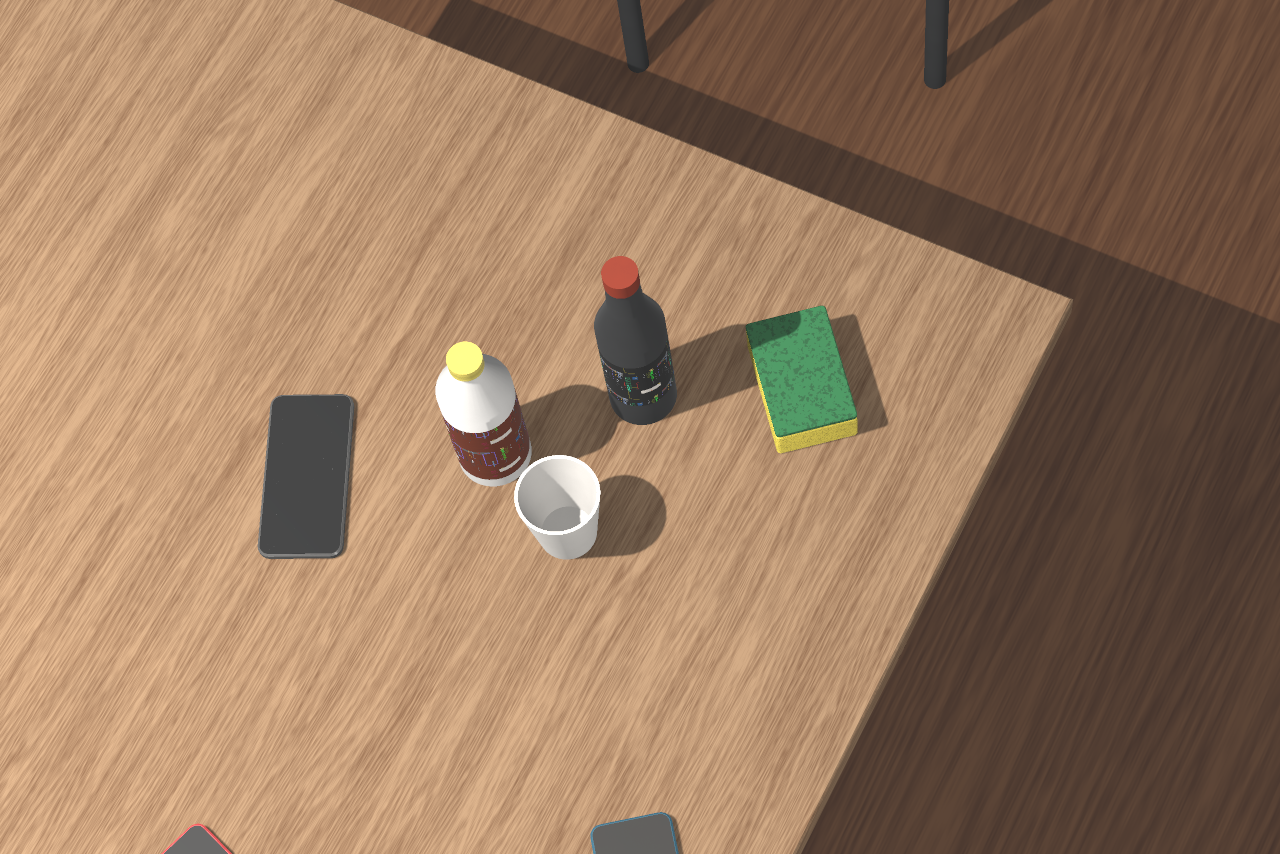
The sponge seen at 801,379 is roughly 0.08 metres across.
The depth at the cup seen at 560,505 is 2.31 metres.
Relative to the camera, the sponge seen at 801,379 sits at a depth of 2.31 metres.
From the viewpoint of this photo, the bottle seen at 634,347 is 2.22 metres away.
